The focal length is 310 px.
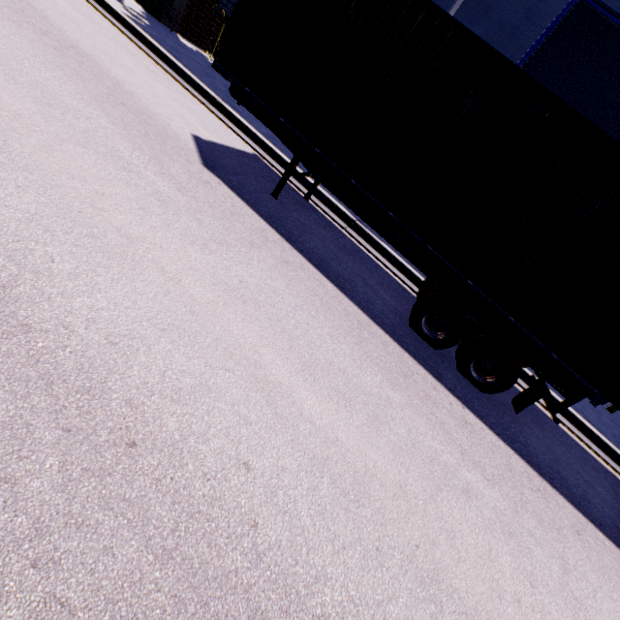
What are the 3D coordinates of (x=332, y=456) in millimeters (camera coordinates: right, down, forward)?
(174, 1121, 2367)

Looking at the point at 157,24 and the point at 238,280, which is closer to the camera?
the point at 238,280

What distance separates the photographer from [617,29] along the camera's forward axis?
28.1 ft

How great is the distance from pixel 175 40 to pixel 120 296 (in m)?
14.7

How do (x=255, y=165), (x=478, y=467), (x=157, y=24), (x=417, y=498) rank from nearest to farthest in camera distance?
(x=417, y=498) < (x=478, y=467) < (x=255, y=165) < (x=157, y=24)

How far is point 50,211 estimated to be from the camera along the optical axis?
2418mm

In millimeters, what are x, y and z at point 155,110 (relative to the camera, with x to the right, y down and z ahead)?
(-2773, -3572, 5562)

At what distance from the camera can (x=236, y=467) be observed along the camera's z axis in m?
1.87

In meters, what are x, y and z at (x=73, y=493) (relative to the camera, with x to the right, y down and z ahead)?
(-1.03, 0.80, 1.35)

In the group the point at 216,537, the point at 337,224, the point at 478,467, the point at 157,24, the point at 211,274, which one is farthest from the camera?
the point at 157,24

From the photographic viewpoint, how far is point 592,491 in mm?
5141

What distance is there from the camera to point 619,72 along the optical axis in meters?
8.76

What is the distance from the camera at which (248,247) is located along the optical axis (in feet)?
13.0

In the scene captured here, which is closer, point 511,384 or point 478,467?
point 478,467

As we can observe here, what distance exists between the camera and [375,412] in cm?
310

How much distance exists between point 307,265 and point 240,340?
2307mm

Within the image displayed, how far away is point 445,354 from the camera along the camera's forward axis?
562 cm

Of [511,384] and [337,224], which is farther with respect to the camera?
[337,224]

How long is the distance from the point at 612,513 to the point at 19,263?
8.17 metres

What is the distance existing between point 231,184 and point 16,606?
520 cm

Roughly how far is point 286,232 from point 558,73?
414 inches

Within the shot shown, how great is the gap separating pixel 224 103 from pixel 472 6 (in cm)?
820

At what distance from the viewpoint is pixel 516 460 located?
425cm
